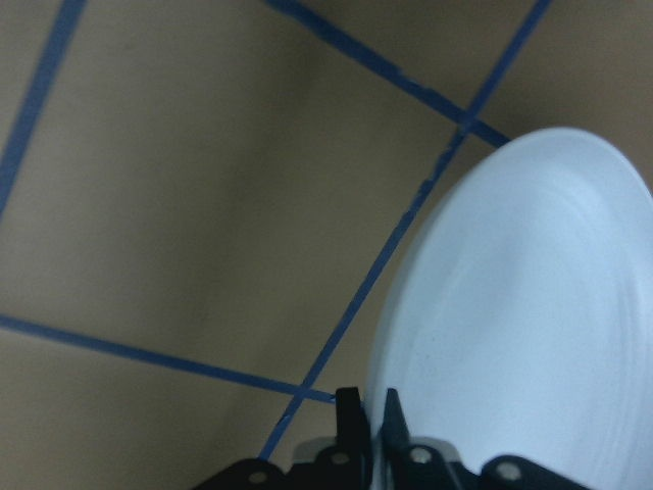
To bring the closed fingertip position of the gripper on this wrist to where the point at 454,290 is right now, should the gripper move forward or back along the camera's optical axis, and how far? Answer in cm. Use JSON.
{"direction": "forward", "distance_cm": 3.2}

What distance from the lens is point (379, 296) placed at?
373 mm

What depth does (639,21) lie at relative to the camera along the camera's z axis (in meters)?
0.323

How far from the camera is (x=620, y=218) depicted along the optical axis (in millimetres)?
204

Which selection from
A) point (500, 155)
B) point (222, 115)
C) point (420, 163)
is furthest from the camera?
point (420, 163)

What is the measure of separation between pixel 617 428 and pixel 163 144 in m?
0.288

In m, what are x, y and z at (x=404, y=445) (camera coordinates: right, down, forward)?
(0.019, 0.050, 0.119)

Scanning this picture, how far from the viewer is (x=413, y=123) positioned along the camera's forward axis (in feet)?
1.028

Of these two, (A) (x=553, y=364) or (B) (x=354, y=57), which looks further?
(B) (x=354, y=57)

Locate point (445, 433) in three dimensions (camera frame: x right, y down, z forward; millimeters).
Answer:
(49, 78, 199)

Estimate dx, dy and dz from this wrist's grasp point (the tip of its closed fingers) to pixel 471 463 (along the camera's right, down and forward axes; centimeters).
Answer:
(4.8, 3.4, 3.9)

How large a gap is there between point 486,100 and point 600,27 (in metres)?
0.091

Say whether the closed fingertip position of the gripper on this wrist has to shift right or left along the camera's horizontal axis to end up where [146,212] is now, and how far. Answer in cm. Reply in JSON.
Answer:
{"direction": "left", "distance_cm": 12.6}

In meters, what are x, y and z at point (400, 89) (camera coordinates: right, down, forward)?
(0.045, -0.100, 0.301)

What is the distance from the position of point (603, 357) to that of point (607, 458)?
0.053 meters

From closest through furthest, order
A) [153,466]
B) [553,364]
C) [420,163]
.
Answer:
1. [553,364]
2. [420,163]
3. [153,466]

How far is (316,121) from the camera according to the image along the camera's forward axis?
0.296m

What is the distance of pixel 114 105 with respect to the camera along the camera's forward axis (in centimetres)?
26.1

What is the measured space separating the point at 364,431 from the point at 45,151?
237 millimetres

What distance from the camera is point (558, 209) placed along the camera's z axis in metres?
0.195

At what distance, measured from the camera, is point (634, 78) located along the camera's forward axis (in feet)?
1.124

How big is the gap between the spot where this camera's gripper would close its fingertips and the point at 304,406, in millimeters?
259

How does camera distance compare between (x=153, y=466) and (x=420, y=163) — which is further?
(x=153, y=466)

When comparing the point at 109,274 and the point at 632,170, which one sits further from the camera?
the point at 109,274

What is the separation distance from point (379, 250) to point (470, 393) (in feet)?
0.537

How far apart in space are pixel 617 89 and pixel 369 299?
23.8 centimetres

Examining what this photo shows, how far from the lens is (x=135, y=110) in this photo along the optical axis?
0.265 m
